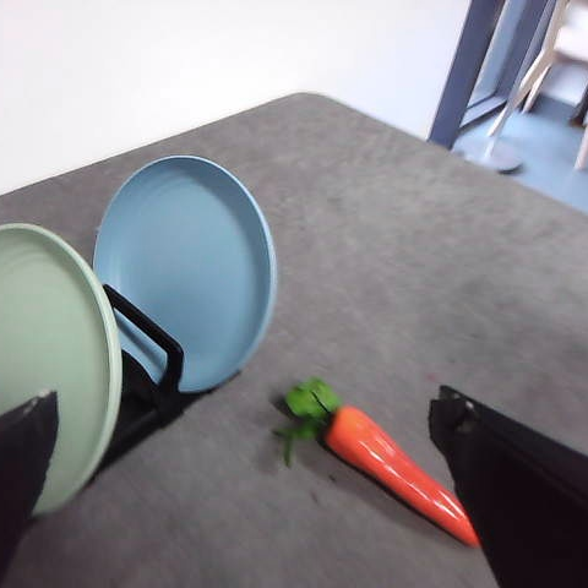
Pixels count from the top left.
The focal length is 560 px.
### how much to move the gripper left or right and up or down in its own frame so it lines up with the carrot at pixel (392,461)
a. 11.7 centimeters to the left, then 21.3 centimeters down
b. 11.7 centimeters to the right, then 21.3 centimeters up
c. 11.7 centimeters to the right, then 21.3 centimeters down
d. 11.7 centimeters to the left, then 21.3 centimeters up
c

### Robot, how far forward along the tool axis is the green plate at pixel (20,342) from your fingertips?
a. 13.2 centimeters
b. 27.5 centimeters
b

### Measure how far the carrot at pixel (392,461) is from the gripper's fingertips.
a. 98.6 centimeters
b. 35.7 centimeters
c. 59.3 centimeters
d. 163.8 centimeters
b

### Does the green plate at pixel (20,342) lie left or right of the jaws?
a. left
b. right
a

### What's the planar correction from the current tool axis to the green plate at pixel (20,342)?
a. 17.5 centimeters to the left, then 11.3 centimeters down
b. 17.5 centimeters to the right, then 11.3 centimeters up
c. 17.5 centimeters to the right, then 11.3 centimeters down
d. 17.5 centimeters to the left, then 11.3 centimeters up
a

